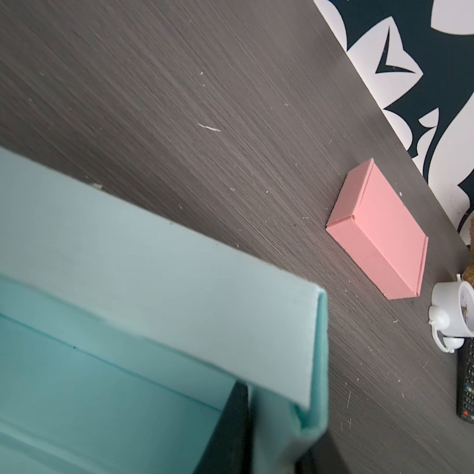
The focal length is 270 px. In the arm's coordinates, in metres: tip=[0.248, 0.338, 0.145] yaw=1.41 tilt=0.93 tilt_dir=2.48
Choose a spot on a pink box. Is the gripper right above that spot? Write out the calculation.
Pink box: at (373, 226)
Going straight down, the gripper lands at: (181, 359)
Gap right in the image ≈ 0.197 m
Gap up in the image ≈ 0.130 m
Image right, in the arm's axes = (cos(yaw), sin(yaw)) = (cos(1.41), sin(1.41)) = (0.160, 0.987)
Image up, in the arm's axes = (-sin(yaw), cos(yaw)) = (-0.987, 0.160)
Move = gap right × image right + gap up × image up = 0.197 × (0.160, 0.987) + 0.130 × (-0.987, 0.160) = (-0.097, 0.215) m
New position = tip + move = (0.248, 0.338) + (-0.097, 0.215) = (0.151, 0.553) m
Distance to move = √((-0.097)² + 0.215²) = 0.236 m
Lined up (within 0.02 m)? 0.236 ≥ 0.02, so no
